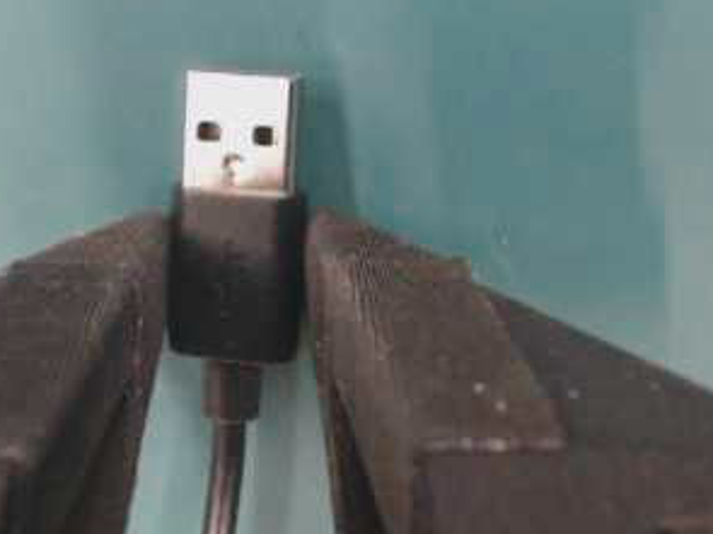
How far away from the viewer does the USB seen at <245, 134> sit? 0.164 m
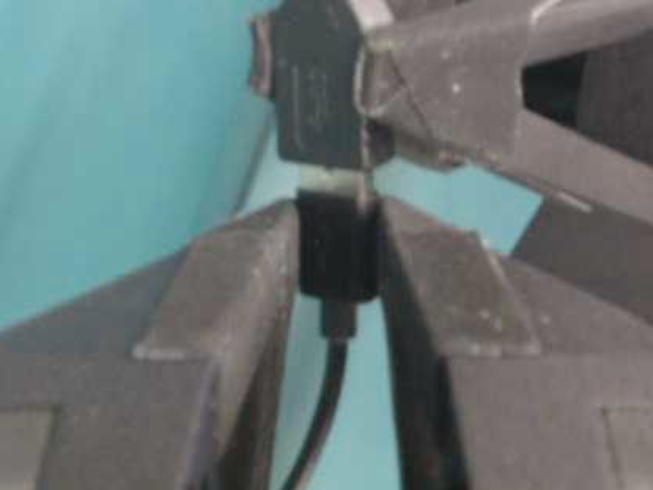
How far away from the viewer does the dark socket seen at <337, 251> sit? 0.156 m
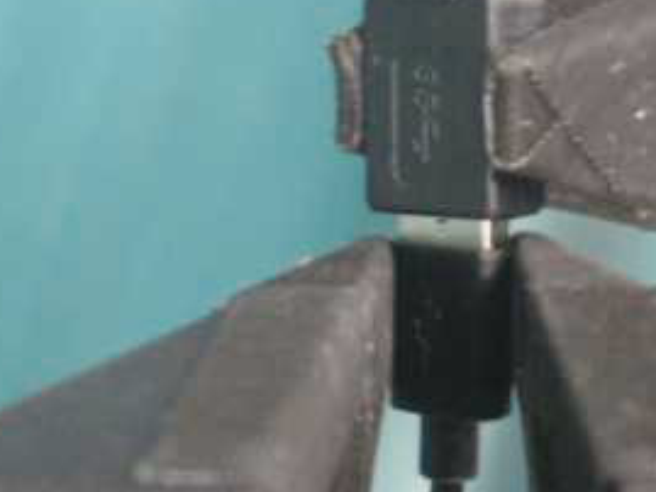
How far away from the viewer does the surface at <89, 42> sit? 0.291 m
